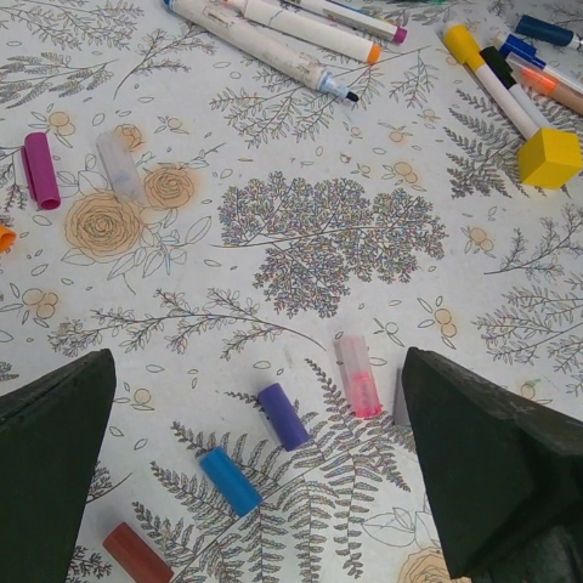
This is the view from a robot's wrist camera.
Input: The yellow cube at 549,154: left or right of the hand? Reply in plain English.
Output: With the gripper as reference, the yellow cube at 549,154 sits to the right.
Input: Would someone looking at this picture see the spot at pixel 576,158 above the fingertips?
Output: Yes.
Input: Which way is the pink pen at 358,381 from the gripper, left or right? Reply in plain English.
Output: The side of the gripper that the pink pen at 358,381 is on is the right.
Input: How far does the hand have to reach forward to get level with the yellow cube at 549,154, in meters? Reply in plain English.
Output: The along-axis distance from the fingertips to the yellow cube at 549,154 works out to 0.183 m.
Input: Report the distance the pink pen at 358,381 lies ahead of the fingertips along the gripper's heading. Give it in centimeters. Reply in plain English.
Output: For the fingertips to be even with the pink pen at 358,381, the arm must advance 4.9 cm.
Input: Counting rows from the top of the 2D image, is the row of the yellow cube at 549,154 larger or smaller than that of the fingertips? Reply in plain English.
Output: The row number is smaller for the yellow cube at 549,154.
